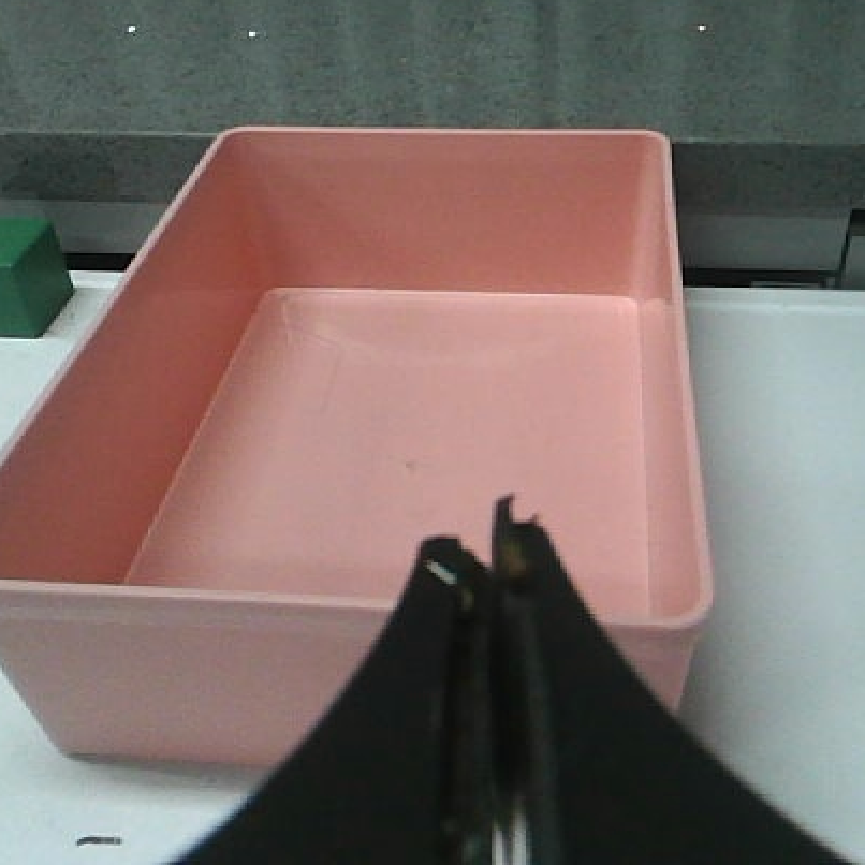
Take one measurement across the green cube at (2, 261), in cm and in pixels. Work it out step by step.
True size ~ 6.7 cm
Opposite edges: (2, 217), (2, 335)
Size in pixels = 335 - 217 = 118 px
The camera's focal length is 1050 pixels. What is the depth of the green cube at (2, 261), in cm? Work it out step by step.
Depth = focal length * true size / size in pixels = 1050 * 6.7 / 118 = 59.6 cm
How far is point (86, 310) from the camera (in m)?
0.614
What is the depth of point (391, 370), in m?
0.554
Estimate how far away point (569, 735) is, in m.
0.075
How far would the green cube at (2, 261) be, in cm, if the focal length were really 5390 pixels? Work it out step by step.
Depth = focal length * true size / size in pixels = 5390 * 6.7 / 118 = 306.0 cm
